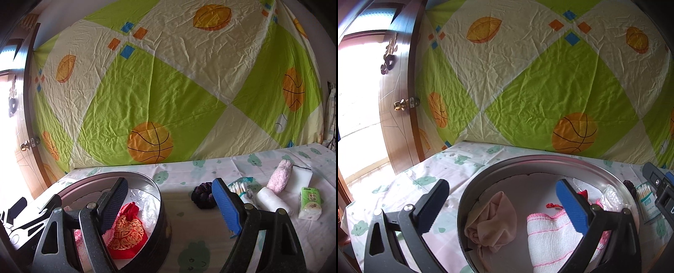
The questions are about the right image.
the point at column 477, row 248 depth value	4.8 inches.
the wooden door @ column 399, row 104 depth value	19.6 inches.
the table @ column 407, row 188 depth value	9.4 inches.
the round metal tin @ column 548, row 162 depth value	10.7 inches.
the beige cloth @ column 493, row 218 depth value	6.4 inches.
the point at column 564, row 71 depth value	11.2 inches.
